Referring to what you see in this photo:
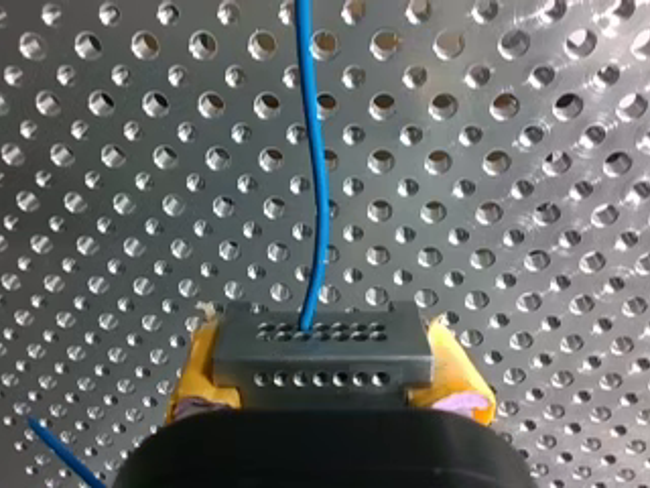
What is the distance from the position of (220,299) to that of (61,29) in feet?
0.390

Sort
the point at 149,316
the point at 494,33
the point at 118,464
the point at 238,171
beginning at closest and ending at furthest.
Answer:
the point at 494,33
the point at 238,171
the point at 149,316
the point at 118,464

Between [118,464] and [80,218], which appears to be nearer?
[80,218]

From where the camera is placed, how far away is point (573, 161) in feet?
0.705

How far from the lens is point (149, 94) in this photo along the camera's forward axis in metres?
0.216

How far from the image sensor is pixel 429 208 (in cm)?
23.6

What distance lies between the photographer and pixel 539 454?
29.2 centimetres

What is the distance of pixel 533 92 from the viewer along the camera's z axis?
8.03 inches

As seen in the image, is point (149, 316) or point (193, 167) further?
point (149, 316)

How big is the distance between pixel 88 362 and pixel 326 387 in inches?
8.17

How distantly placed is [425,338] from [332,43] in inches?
4.71

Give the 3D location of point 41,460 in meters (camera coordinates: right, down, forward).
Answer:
(-0.157, 0.120, 0.334)

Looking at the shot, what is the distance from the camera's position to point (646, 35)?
7.56 inches

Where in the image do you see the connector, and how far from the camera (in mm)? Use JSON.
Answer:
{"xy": [321, 352], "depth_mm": 116}

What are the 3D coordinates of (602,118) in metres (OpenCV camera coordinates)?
(0.092, -0.041, 0.207)

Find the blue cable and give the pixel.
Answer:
(321, 204)

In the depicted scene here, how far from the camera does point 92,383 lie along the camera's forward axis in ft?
0.981

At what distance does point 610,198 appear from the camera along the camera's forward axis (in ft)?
0.725

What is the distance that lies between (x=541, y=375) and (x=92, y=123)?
0.209 metres
